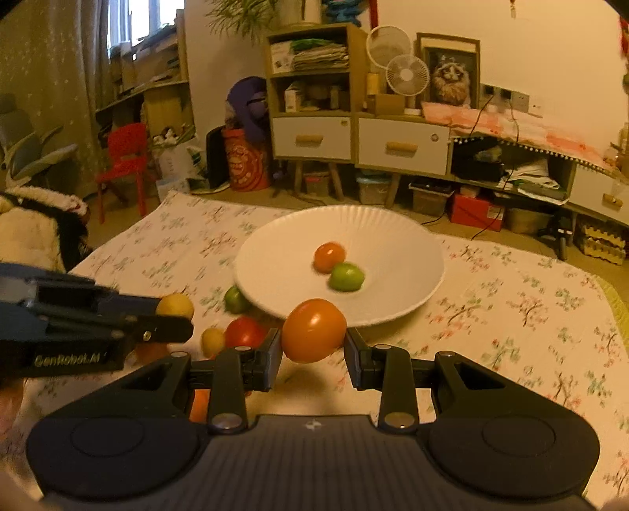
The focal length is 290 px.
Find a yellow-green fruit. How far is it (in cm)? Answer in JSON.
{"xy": [175, 304], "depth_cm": 17.6}
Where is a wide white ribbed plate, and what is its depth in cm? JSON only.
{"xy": [400, 260], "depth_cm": 30.4}
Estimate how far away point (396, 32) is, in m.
0.94
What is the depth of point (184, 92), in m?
1.57
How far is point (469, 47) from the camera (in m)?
0.85
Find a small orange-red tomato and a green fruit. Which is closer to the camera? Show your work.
Small orange-red tomato: pixel (313, 330), depth ≈ 13.7 cm
Green fruit: pixel (348, 277), depth ≈ 27.9 cm
Compare the depths: 13.7 < 27.9
Closer to the camera: small orange-red tomato
